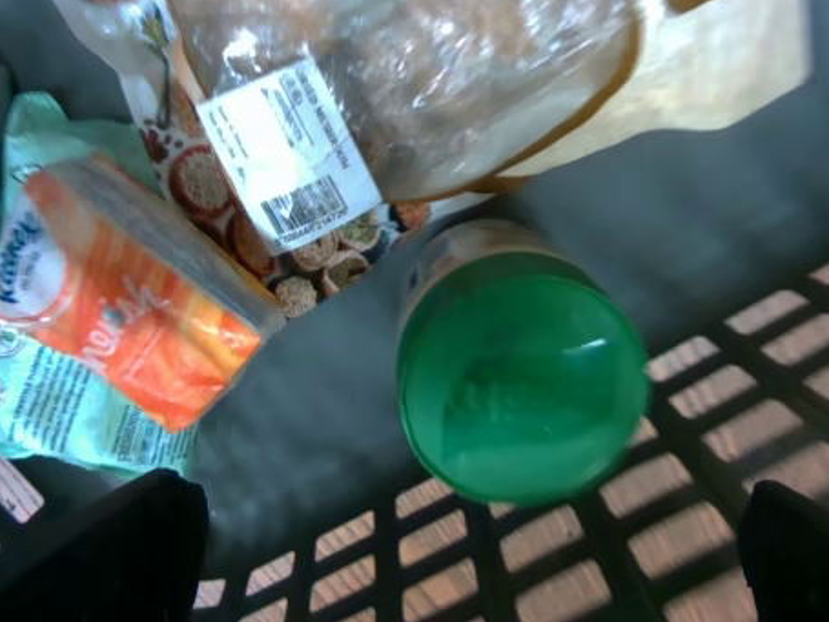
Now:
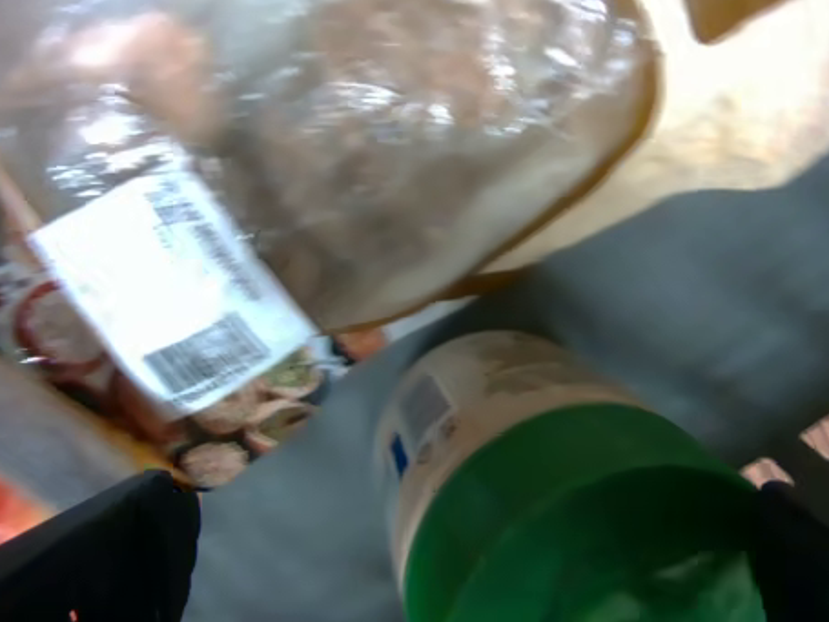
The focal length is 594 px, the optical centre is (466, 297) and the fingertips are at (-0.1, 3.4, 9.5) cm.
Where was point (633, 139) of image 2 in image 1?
[620, 82]
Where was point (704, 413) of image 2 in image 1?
[654, 302]
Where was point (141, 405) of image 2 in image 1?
[251, 244]
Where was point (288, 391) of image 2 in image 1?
[356, 244]
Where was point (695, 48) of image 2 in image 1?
[667, 18]
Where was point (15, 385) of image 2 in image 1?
[171, 215]
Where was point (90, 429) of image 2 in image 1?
[218, 253]
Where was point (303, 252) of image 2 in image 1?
[381, 138]
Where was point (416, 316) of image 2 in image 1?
[451, 200]
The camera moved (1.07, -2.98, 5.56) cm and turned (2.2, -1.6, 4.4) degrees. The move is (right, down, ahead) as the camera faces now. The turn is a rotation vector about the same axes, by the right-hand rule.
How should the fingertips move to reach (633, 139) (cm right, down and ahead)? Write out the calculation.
Match in image 1: (620, 82)
Lens distortion: small
Corrected for the turn = (620, 82) rotated by (-2.2, 1.6, -4.4) degrees = (620, 94)
Shift in y = 94 - 139 = -45 px
Pixels from centre = 94 - 297 = -203 px
Depth = (focal length * move down - pixels from centre * move ahead) / shift = (594 * (-2.98) - (-203) * 5.56) / (-45) = (-1770.12 - (-1128.68)) / (-45) = -641.44 / (-45) = 14.3 cm
Right of the camera = (x - centre x) * depth / focal length = (633 - 466) * 14.3 / 594 = 4.0 cm
Down from the camera = (y - centre y) * depth / focal length = (139 - 297) * 14.3 / 594 = -3.8 cm
From the fingertips = (right, down, depth) - fingertips = (4.0, -3.8, 14.3) - (-0.1, 3.4, 9.5) = (4.1, -7.2, 4.8) cm
Would the fingertips close on that exact spot? no
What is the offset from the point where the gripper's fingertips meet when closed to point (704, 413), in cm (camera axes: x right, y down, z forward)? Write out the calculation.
Match in image 1: (654, 302)
Lens distortion: small
Corrected for the turn = (654, 302) rotated by (-2.2, 1.6, -4.4) degrees = (673, 310)
Shift in y = 310 - 413 = -103 px
Pixels from centre = 310 - 297 = 13 px
Depth = (focal length * move down - pixels from centre * move ahead) / shift = (594 * (-2.98) - 13 * 5.56) / (-103) = (-1770.12 - 72.28) / (-103) = -1842.4 / (-103) = 17.9 cm
Right of the camera = (x - centre x) * depth / focal length = (704 - 466) * 17.9 / 594 = 7.2 cm
Down from the camera = (y - centre y) * depth / focal length = (413 - 297) * 17.9 / 594 = 3.5 cm
From the fingertips = (right, down, depth) - fingertips = (7.2, 3.5, 17.9) - (-0.1, 3.4, 9.5) = (7.3, 0.1, 8.4) cm
Would the fingertips close on that exact spot? no
